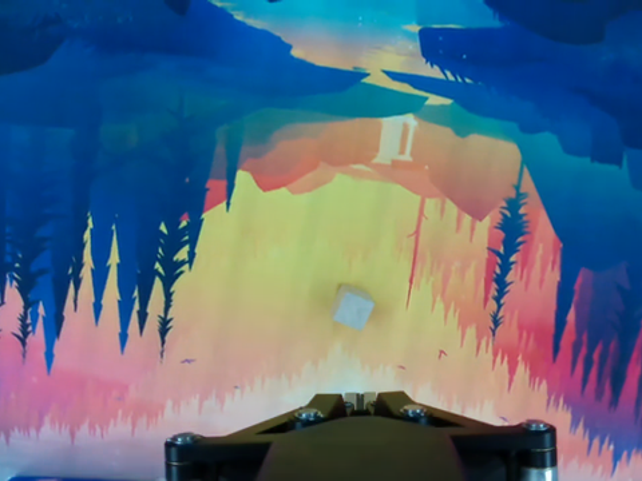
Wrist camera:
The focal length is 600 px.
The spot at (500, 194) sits 37 centimetres from the camera.
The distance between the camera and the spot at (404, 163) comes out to 37 centimetres.
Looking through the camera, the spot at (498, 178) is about 37 centimetres away.
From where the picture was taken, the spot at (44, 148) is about 38 centimetres away.
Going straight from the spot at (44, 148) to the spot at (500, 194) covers 28 centimetres.
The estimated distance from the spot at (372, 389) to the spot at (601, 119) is 22 centimetres.
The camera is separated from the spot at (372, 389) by 39 centimetres.
